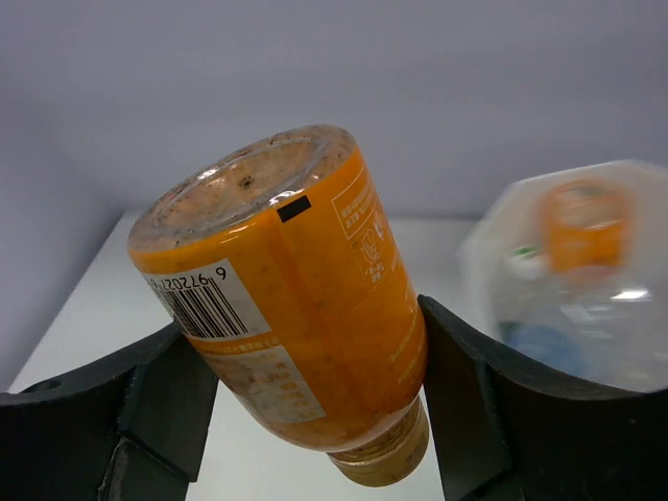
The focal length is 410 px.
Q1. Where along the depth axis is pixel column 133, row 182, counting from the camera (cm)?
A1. 84.9 cm

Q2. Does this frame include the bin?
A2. yes

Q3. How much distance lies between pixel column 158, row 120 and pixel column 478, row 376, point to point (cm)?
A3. 73.1 cm

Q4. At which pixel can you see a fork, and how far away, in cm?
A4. This image doesn't seem to have a fork in it.

